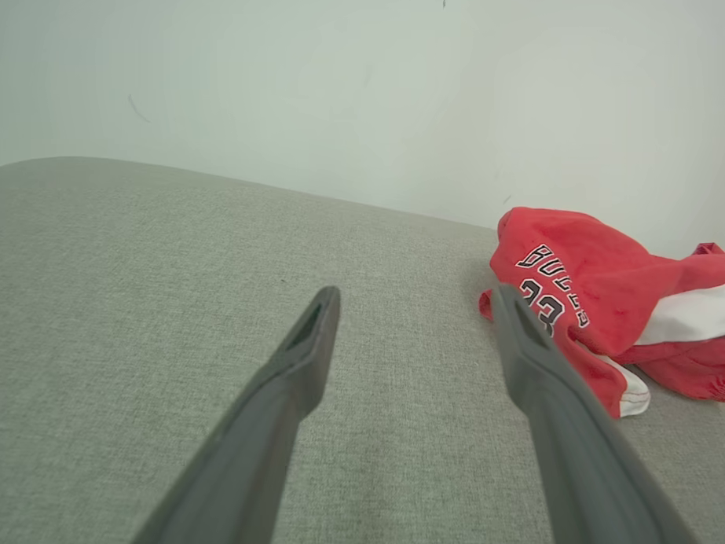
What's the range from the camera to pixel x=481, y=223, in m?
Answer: 0.624 m
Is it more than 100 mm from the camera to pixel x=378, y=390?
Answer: Yes
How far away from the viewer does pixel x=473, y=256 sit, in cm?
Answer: 35.7 cm
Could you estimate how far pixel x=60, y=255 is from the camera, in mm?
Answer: 261 mm
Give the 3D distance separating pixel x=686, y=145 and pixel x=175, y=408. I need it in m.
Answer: 0.760 m
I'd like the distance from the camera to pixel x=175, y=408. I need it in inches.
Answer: 7.3 in
